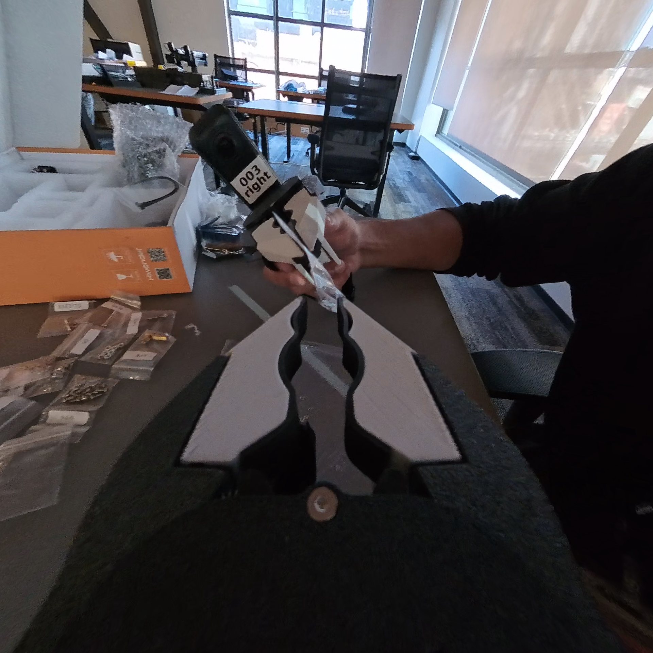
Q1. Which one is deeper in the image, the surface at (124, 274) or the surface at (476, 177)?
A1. the surface at (476, 177)

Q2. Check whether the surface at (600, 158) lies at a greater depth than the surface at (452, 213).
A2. yes

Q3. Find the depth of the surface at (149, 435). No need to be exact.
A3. 3 inches

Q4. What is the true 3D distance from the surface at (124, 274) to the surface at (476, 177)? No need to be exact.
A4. 127 inches

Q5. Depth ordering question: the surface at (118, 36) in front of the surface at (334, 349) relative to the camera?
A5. no

